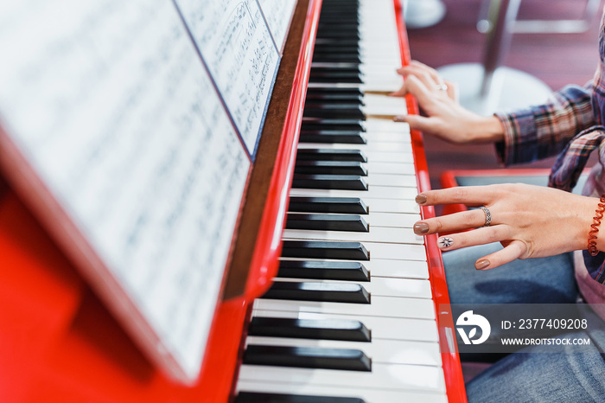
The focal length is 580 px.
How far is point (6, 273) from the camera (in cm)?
33.8
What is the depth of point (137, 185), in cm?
32.5
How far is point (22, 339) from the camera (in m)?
0.334
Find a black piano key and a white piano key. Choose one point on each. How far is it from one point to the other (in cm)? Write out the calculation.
Black piano key: at (308, 357), depth: about 42.1 cm
White piano key: at (353, 377), depth: about 41.6 cm
Difference across the image: about 3.5 cm
Depth difference = 42.1 - 41.6 = 0.5 cm
Total distance = sqrt(difference across the image^2 + depth difference^2) = sqrt(3.5^2 + 0.5^2) = 3.5 cm
